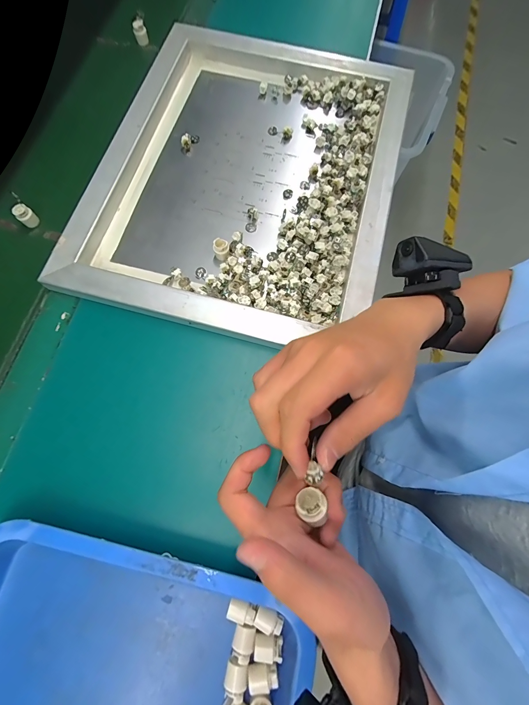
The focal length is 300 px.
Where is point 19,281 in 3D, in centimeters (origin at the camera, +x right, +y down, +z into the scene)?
(-42.2, -12.2, 51.0)

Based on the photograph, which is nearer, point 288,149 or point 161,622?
point 161,622

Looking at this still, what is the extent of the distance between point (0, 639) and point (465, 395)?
0.491 metres

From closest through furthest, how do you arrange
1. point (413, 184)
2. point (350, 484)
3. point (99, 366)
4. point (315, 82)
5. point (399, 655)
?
point (399, 655) < point (99, 366) < point (350, 484) < point (315, 82) < point (413, 184)

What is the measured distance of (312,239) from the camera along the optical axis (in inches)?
15.74

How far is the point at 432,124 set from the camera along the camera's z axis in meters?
0.989

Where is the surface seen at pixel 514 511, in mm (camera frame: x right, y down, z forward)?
(161, 103, 191)

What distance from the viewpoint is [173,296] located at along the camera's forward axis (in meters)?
0.371

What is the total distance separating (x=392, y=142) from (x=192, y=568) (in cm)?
60.3

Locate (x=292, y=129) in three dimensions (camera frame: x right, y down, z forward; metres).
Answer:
(0.046, -0.367, 0.485)

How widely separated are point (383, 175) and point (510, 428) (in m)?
0.380

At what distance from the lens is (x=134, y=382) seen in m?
0.380

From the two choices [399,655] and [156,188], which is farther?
[156,188]

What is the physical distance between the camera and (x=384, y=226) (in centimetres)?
41.6

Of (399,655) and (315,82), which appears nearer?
(399,655)

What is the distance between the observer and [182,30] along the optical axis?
1.653 feet

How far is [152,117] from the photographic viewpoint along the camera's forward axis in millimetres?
460

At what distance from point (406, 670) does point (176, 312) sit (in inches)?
14.52

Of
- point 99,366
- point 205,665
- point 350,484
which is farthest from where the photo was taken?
point 350,484

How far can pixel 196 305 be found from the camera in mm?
368

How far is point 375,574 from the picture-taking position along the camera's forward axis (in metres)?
0.289

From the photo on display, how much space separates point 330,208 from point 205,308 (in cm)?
22.0

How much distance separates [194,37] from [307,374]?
668mm
